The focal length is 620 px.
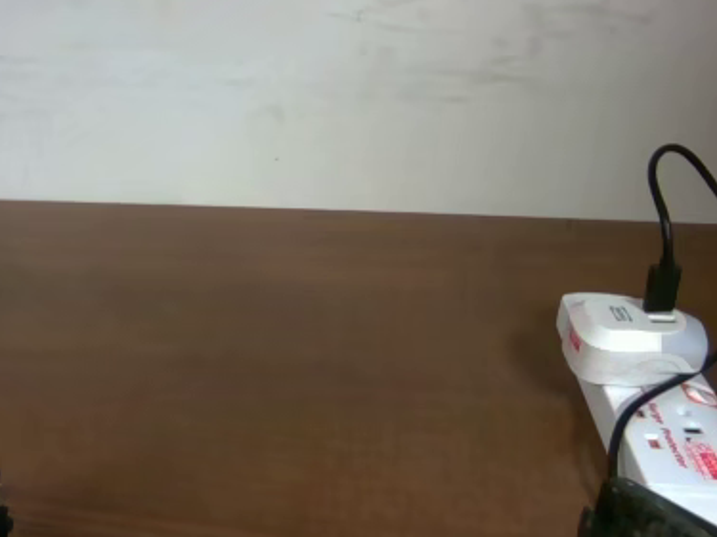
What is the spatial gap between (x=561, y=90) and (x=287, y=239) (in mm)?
274

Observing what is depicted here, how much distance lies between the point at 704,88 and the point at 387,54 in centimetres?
27.3

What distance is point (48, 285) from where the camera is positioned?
47.8 cm

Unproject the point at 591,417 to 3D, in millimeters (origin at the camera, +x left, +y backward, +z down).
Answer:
(-134, -372, 86)

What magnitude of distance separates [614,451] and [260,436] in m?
0.18

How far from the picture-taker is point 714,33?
0.54 meters

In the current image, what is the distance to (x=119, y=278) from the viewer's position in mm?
491

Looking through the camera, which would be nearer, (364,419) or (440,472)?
(440,472)

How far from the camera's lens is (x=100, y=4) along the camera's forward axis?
0.54 m

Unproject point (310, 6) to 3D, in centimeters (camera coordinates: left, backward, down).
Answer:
(4.2, -53.6, -22.7)

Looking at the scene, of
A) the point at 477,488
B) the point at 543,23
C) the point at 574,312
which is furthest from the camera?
the point at 543,23

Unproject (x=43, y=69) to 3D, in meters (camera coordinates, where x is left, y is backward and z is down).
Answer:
(0.301, -0.565, -0.190)

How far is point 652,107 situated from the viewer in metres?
0.57

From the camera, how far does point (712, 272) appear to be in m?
0.53

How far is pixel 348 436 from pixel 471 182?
0.33 m

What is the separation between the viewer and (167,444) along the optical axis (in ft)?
1.09

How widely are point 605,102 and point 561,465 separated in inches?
14.08

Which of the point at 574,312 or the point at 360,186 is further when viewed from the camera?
the point at 360,186

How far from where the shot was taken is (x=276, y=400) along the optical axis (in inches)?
14.58

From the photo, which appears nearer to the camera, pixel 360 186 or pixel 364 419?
pixel 364 419

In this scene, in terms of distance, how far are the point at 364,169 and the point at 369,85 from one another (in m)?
0.08

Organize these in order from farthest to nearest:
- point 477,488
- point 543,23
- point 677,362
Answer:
point 543,23, point 677,362, point 477,488

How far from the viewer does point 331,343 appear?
16.74 inches
